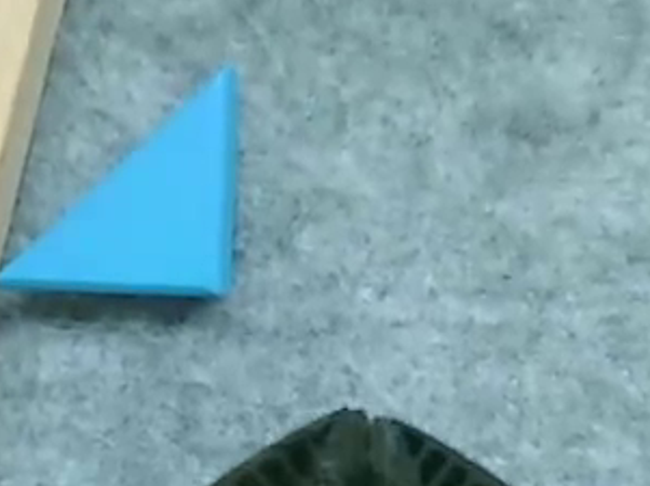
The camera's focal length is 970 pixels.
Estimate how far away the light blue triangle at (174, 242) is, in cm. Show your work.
Actual size ≈ 2.5 cm
Endpoints: (112, 174), (223, 295)
Size in pixels = √((223 − 112)² + (295 − 174)²) = 164 px
Distance = focal length × actual size ÷ size in pixels = 970 × 2.5 ÷ 164 = 14.8 cm
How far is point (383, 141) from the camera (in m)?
0.154
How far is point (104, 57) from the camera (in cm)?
15.6
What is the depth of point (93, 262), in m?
0.144
